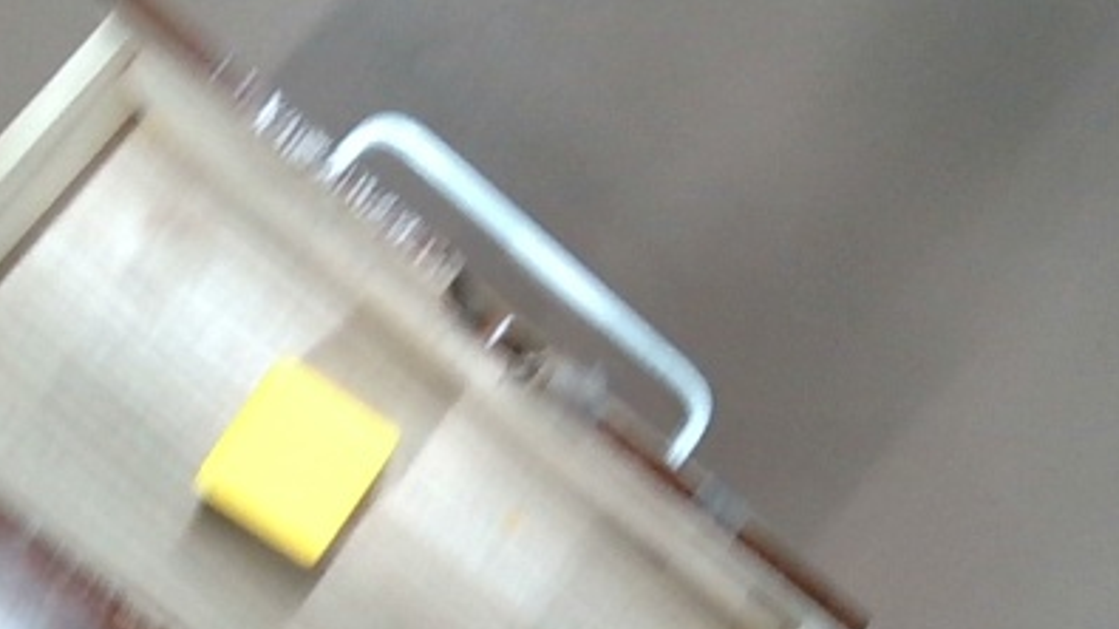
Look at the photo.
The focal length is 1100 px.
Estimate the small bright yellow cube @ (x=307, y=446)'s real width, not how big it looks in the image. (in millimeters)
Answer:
52 mm
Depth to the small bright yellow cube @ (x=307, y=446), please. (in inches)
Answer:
15.0 in
